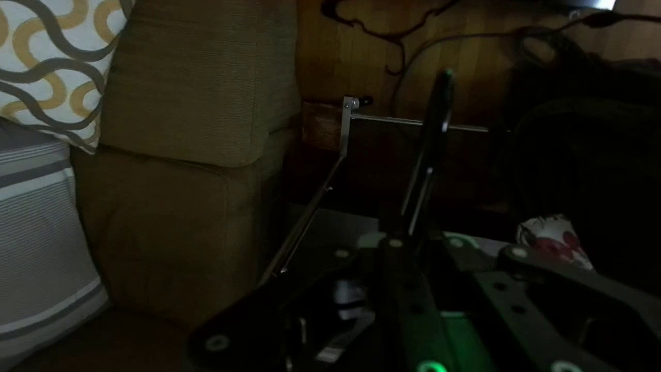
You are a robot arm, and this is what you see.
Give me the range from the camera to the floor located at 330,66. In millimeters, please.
1166 mm.

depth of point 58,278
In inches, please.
37.9 in.

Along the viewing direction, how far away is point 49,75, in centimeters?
68.9 cm.

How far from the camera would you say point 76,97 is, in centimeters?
73.7 cm.

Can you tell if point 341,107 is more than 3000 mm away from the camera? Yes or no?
No.

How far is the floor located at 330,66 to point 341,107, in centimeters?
12.6 cm.

